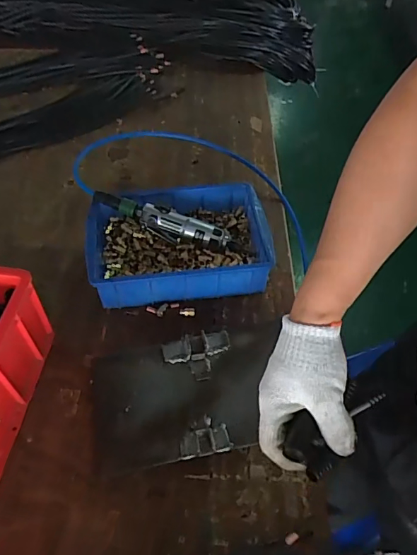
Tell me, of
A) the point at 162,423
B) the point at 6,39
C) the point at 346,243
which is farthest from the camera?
the point at 6,39

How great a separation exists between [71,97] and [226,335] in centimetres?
75.3

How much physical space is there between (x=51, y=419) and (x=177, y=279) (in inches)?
10.42

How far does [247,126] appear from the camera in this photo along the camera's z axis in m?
1.057

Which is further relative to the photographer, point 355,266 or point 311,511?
point 311,511

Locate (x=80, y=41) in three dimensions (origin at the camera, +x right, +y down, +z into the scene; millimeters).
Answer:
(-364, -671, 1248)

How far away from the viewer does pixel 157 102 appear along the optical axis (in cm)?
109.7

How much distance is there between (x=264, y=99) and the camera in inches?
44.10

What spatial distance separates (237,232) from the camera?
2.565 ft

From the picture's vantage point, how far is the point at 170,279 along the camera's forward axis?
0.671 meters

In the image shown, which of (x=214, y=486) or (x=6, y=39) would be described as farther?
(x=6, y=39)

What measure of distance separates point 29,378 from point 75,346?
3.11 inches

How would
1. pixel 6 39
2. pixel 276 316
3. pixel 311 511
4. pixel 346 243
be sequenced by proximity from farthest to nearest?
pixel 6 39 → pixel 276 316 → pixel 311 511 → pixel 346 243

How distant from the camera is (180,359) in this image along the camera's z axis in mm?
651

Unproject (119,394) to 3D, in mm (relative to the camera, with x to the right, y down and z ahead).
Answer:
(-127, 166, 622)

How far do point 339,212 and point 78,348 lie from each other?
44.3cm

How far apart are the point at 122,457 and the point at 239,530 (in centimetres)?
17.0

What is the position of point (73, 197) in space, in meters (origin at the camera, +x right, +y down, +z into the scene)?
(-0.266, -0.157, 0.863)

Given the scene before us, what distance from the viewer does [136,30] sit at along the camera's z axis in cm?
123.8

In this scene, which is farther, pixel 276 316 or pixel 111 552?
pixel 276 316

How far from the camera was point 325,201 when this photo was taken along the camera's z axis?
2345 millimetres

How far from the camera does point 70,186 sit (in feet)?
2.907

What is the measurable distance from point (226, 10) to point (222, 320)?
0.959 meters
